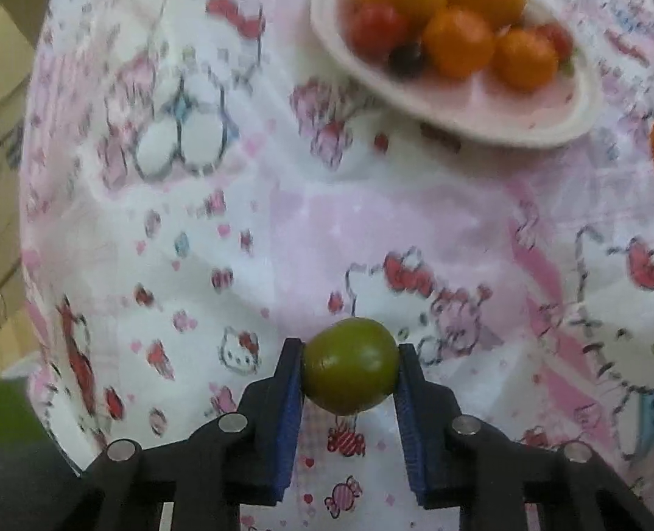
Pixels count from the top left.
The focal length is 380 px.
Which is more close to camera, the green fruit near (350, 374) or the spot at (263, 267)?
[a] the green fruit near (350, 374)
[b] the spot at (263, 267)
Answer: a
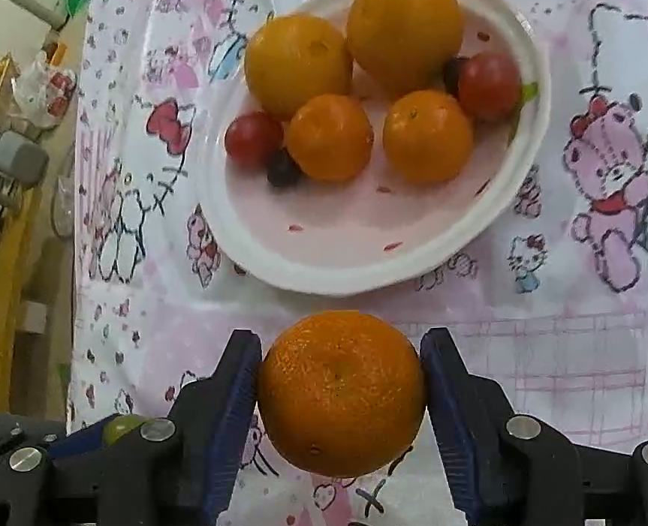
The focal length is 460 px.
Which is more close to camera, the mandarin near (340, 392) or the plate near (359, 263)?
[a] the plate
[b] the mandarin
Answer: b
